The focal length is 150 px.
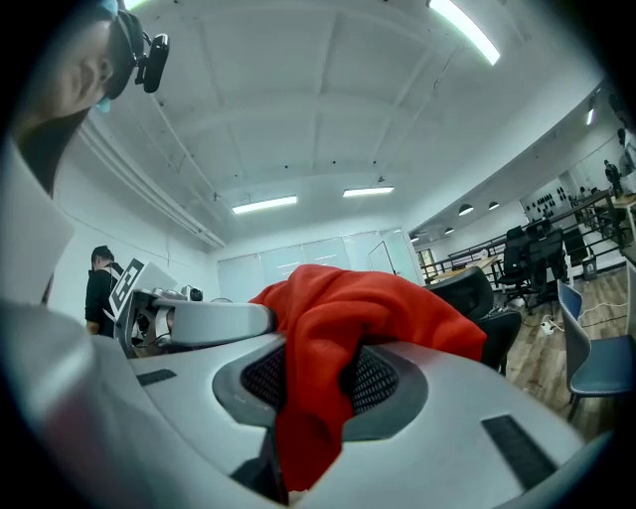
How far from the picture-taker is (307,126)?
2234mm

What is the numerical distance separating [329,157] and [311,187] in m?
0.89

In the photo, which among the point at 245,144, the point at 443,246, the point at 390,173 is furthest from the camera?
the point at 443,246

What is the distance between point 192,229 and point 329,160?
128.67 inches

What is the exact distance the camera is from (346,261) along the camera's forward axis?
13.244 feet

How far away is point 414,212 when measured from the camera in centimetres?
403.9

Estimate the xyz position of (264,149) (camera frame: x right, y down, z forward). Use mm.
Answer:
(-1086, -2065, 2474)

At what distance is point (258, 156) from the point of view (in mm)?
2583

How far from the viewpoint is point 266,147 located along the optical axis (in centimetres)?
244.8

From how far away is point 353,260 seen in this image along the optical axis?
405.6cm

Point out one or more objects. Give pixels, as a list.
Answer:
- chair (478,297)

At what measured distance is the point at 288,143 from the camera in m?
2.49

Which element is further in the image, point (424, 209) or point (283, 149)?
point (424, 209)

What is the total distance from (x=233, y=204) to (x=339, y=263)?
3227 mm

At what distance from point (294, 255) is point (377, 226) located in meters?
2.64

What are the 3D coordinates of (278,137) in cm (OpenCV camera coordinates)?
(-77.7, -218.8, 231.5)

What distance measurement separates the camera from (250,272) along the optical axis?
362.0 cm

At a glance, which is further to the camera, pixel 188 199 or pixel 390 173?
pixel 390 173
